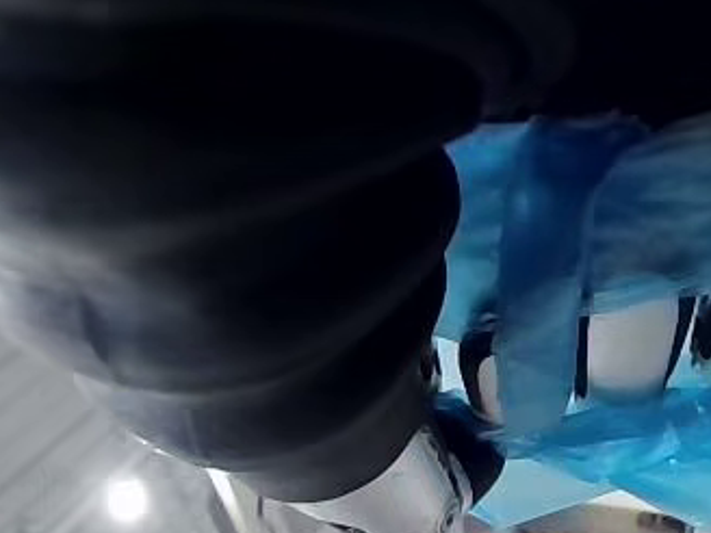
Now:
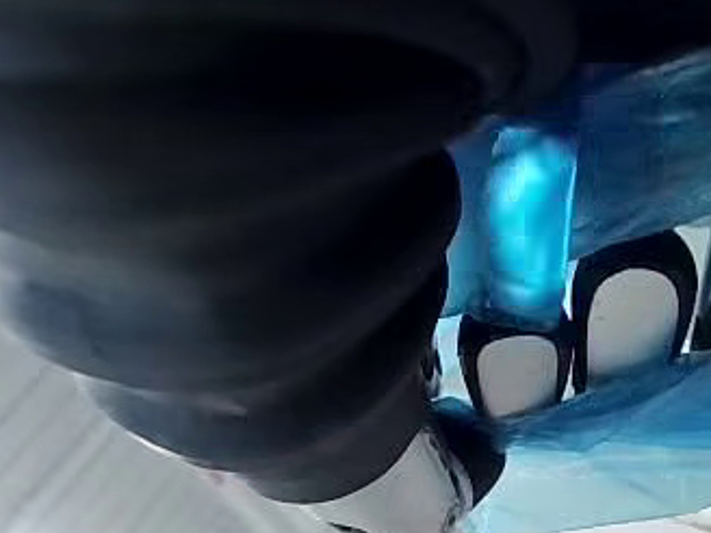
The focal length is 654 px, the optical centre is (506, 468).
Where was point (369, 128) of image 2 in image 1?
on the gripper
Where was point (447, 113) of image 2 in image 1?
on the gripper
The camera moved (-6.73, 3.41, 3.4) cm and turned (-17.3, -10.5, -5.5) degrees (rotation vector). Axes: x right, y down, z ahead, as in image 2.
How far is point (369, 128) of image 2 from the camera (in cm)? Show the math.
Same point in image 1: it moves with the camera, so can't triangulate
Estimated depth ≈ 5.5 cm
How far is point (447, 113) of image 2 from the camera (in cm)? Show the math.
Same point in image 1: it moves with the camera, so can't triangulate
Estimated depth ≈ 5.9 cm
